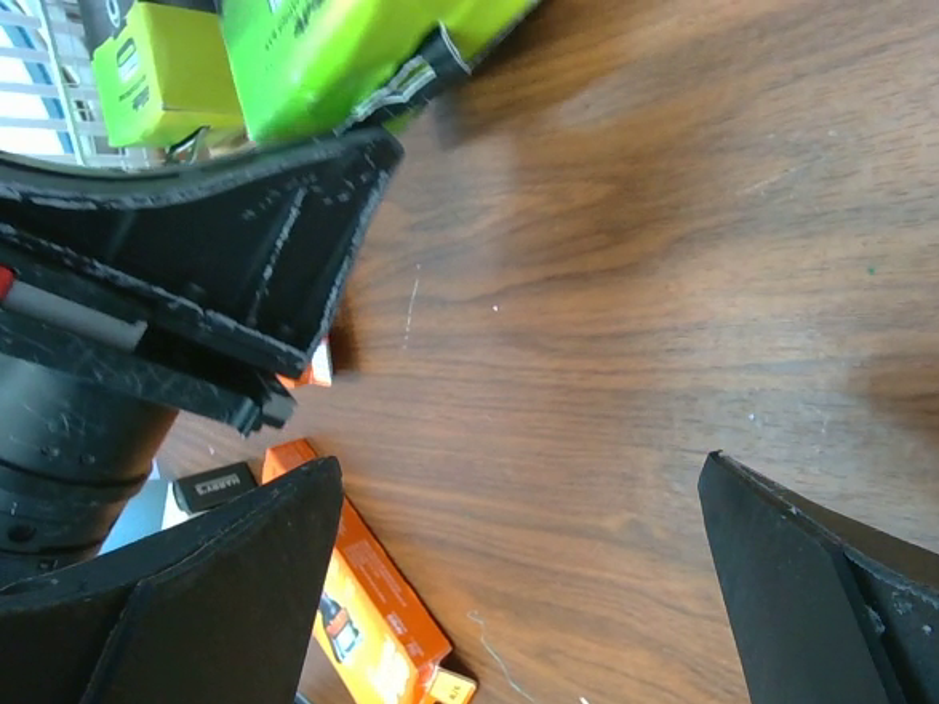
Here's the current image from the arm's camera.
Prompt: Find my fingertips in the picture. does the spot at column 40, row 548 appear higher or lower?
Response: lower

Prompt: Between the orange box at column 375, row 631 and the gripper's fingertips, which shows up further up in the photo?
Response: the gripper's fingertips

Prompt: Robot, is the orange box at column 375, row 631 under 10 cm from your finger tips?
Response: no

